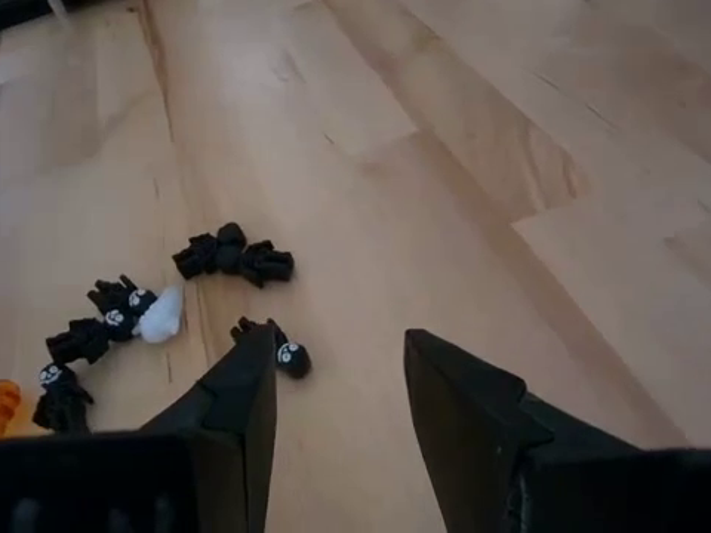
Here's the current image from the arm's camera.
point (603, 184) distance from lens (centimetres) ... 21.9
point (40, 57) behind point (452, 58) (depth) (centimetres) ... 8.9
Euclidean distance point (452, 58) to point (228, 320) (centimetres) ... 20.9
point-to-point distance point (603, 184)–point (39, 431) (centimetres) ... 25.8
